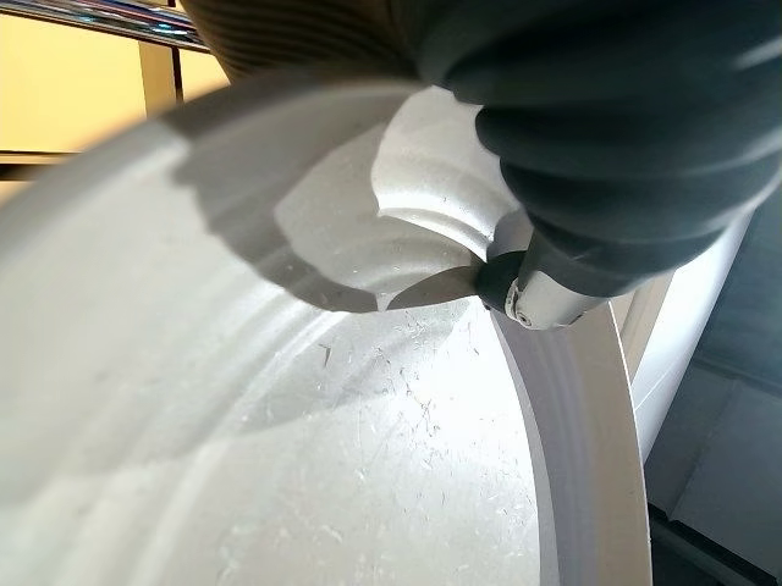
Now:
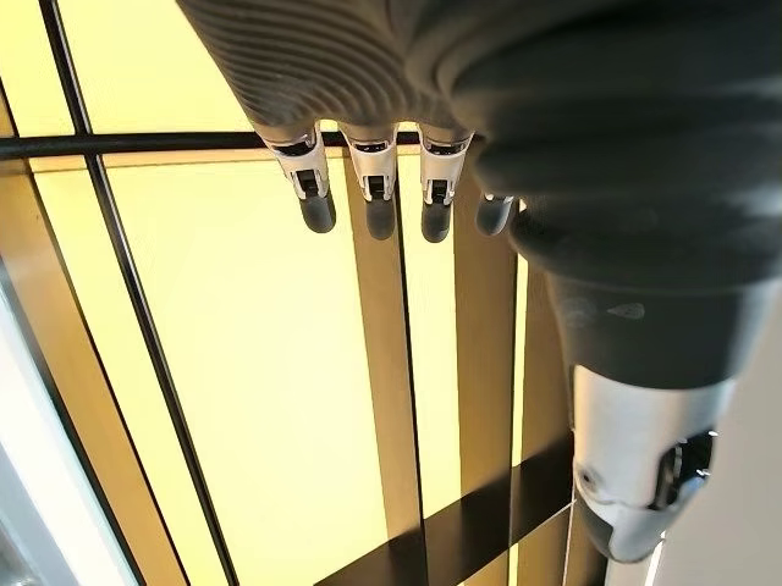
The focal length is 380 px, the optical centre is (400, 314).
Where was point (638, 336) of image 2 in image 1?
on the gripper
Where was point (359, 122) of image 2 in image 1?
moved
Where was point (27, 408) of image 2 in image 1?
out of view
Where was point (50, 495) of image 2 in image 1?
out of view
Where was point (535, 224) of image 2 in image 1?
on the gripper
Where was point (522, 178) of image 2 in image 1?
on the gripper
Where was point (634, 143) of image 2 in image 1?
on the gripper
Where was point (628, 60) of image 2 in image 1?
on the gripper
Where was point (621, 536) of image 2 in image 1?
moved
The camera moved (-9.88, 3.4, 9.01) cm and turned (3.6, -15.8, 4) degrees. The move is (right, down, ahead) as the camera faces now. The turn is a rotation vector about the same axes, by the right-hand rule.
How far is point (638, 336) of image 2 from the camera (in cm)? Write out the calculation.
In image 1: it moves with the camera, so can't triangulate
Estimated depth ≈ 5.4 cm
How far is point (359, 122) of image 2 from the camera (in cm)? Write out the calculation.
In image 1: it moved, so can't triangulate
Estimated depth ≈ 8.8 cm
